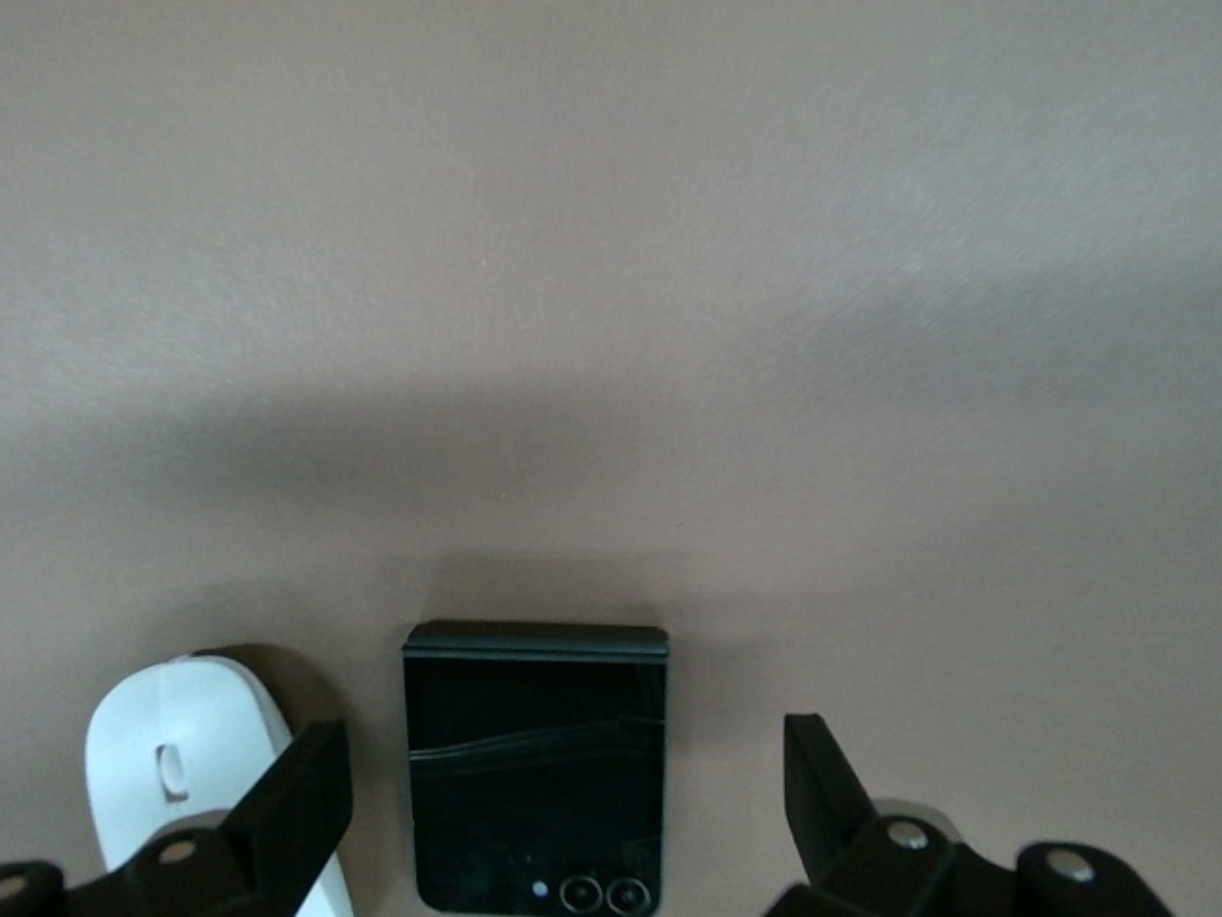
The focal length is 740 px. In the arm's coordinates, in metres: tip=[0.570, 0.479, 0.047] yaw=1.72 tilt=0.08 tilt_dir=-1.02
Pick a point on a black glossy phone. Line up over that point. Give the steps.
Black glossy phone: at (537, 765)
Going straight down, the gripper lands at: (582, 670)
Offset right in the picture ≈ -0.013 m
Offset up in the picture ≈ -0.028 m
Picture right, in the arm's axes = (cos(yaw), sin(yaw)) = (cos(1.72), sin(1.72)) = (-0.149, 0.989)
Picture up, in the arm's axes = (-sin(yaw), cos(yaw)) = (-0.989, -0.149)
Move = offset right × picture right + offset up × picture up = -0.013 × (-0.149, 0.989) + (-0.028) × (-0.989, -0.149) = (0.030, -0.009) m
Goal = tip + move = (0.570, 0.479) + (0.030, -0.009) = (0.600, 0.470) m
Length of the move = √(0.030² + (-0.009)²) = 0.031 m
Lined up already (within 0.02 m)? 0.031 ≥ 0.02, so no
